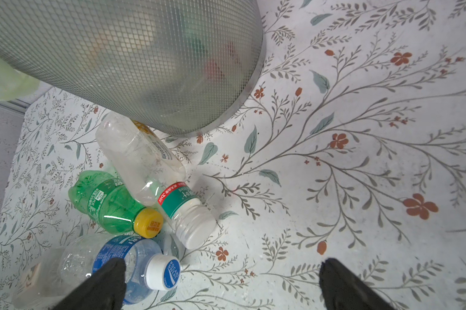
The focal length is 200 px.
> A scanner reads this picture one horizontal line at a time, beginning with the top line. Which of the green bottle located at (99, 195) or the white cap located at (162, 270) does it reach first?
the green bottle
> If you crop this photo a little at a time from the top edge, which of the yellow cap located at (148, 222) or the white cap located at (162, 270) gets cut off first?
the yellow cap
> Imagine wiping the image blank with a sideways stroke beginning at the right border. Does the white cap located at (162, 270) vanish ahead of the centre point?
no
